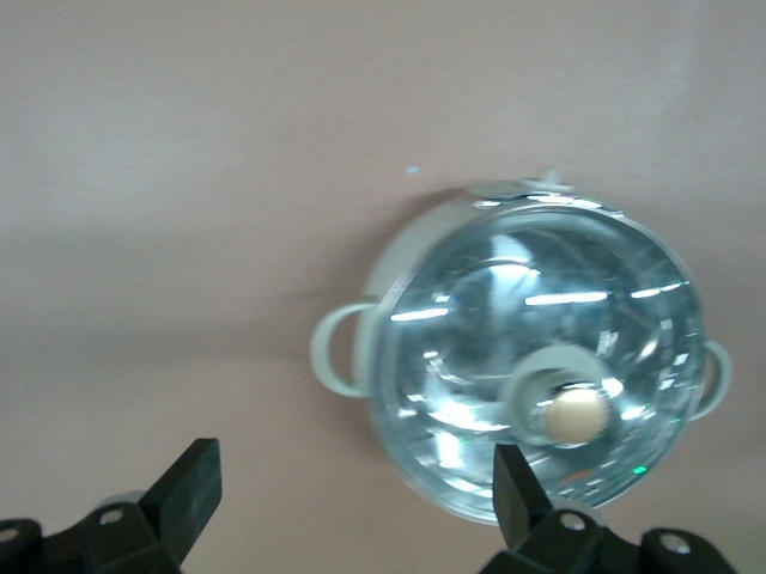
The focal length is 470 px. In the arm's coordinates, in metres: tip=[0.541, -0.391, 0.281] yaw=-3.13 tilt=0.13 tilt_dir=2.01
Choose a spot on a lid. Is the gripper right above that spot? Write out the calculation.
Lid: pixel (543, 331)
Where the gripper would land: (359, 333)
Error right in the image ≈ 0.164 m
Error up in the image ≈ -0.026 m
Image right, in the arm's axes = (cos(yaw), sin(yaw)) = (cos(-3.13), sin(-3.13)) = (-1.000, -0.012)
Image up, in the arm's axes = (-sin(yaw), cos(yaw)) = (0.012, -1.000)
Move = error right × image right + error up × image up = 0.164 × (-1.000, -0.012) + (-0.026) × (0.012, -1.000) = (-0.164, 0.024) m
Goal = tip + move = (0.541, -0.391) + (-0.164, 0.024) = (0.377, -0.367) m
Length of the move = √((-0.164)² + 0.024²) = 0.166 m
Lined up (within 0.02 m)? 0.166 ≥ 0.02, so no
